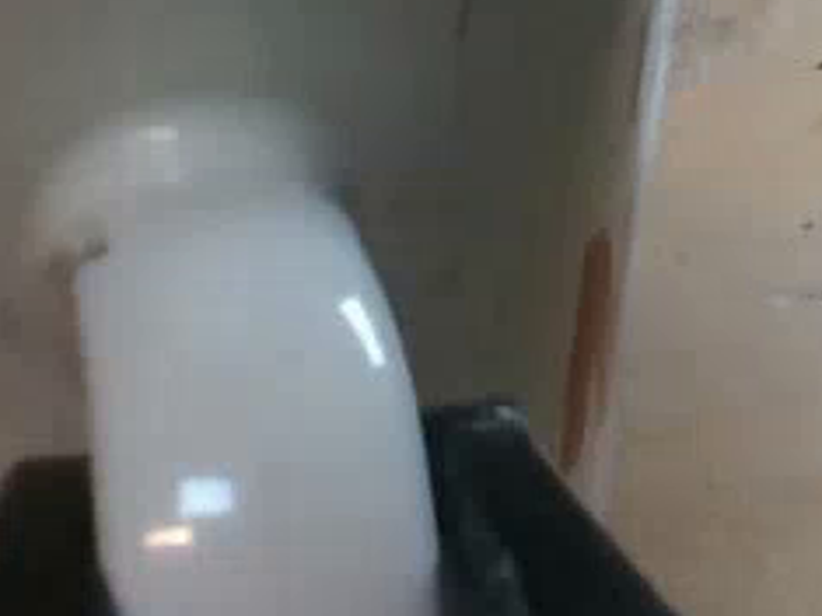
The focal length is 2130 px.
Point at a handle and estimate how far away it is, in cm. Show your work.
Pixel: (267, 509)
Opposite edges: (103, 543), (428, 493)
Apparent size = sqrt((428 - 103)**2 + (543 - 493)**2) = 329 px
Physical size ~ 1.5 cm
Depth = focal length * physical size / apparent size = 2130 * 1.5 / 329 = 9.7 cm
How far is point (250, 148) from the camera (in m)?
0.118
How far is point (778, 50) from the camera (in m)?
0.341
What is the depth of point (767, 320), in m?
0.299
